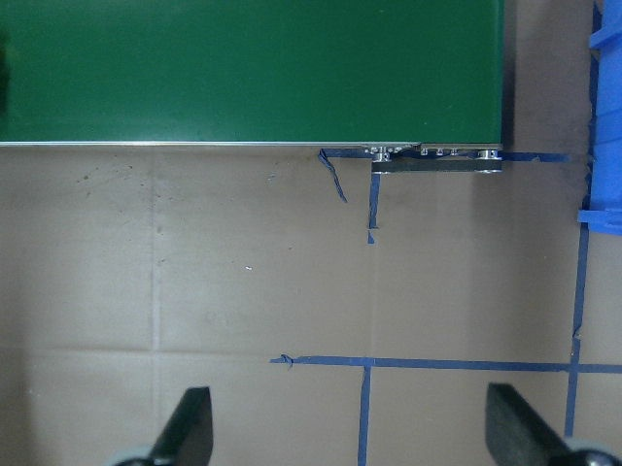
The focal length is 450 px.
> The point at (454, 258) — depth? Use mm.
514 mm
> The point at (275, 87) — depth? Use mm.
435 mm
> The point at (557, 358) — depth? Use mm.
520 mm
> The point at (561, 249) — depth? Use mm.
511 mm
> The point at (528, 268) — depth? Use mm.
513 mm
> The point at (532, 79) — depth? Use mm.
497 mm
